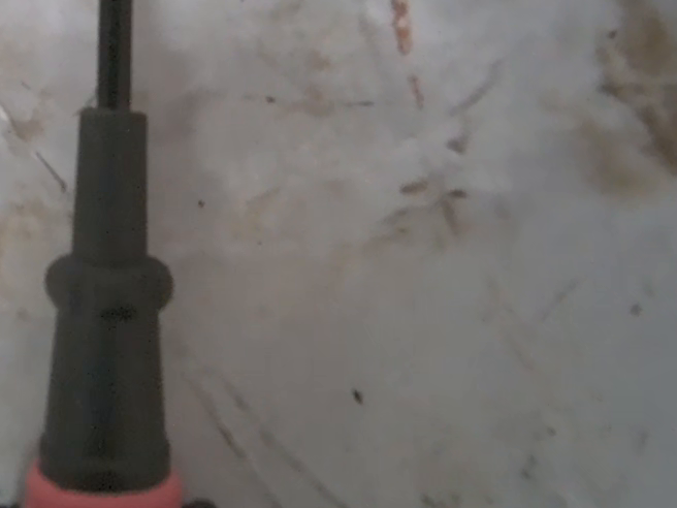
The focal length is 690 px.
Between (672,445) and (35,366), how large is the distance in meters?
0.087

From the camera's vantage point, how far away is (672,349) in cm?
11.6

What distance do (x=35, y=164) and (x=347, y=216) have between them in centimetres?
4.3

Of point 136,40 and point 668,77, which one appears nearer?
point 136,40

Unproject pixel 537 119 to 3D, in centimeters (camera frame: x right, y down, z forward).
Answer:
(2.5, -1.8, 10.6)

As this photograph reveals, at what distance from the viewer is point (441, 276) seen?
106 millimetres

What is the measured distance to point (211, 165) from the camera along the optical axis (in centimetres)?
9.4

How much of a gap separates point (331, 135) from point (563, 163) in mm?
31

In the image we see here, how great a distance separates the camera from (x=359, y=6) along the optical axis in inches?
3.80

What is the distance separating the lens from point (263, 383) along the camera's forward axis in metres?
0.101

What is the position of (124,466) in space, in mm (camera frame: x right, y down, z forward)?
(-25, 23, 81)

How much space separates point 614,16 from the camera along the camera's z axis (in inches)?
4.19

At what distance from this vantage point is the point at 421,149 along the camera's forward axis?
102mm

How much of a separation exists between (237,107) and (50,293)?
0.034 metres

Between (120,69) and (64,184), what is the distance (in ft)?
0.055

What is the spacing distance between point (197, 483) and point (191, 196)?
0.037 metres

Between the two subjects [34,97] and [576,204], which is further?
[576,204]

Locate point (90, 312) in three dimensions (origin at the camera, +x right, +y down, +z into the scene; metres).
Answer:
(-0.029, 0.007, 0.080)

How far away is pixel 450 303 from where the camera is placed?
107 millimetres

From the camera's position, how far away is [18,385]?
0.091 meters
